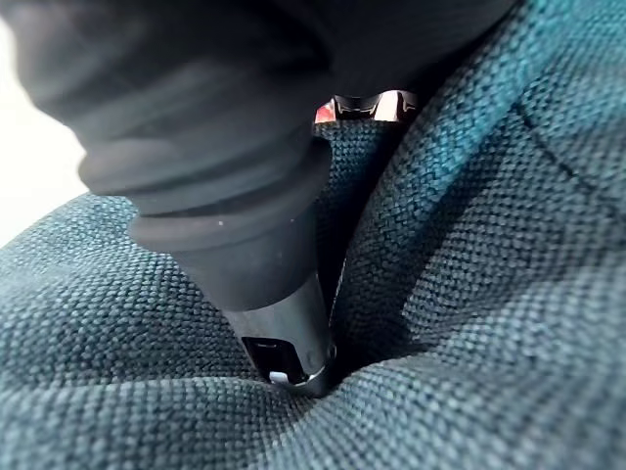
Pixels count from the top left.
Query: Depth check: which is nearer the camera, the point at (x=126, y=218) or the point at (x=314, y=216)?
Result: the point at (x=314, y=216)
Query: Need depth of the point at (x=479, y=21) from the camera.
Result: approx. 0.058 m
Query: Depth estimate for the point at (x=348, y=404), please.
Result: approx. 0.062 m
